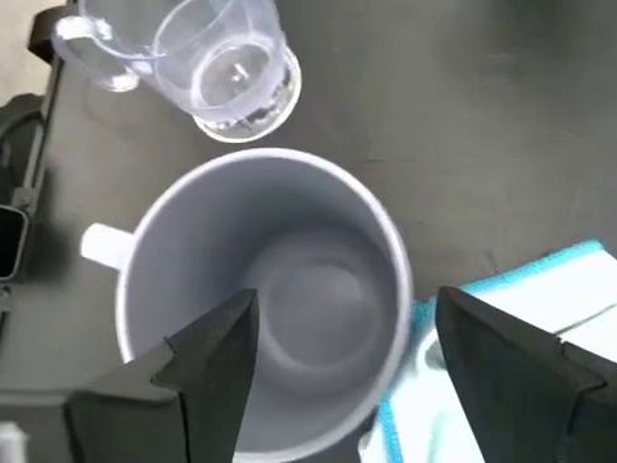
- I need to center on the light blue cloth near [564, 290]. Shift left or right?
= right
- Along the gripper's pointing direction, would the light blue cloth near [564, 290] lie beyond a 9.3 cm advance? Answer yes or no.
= No
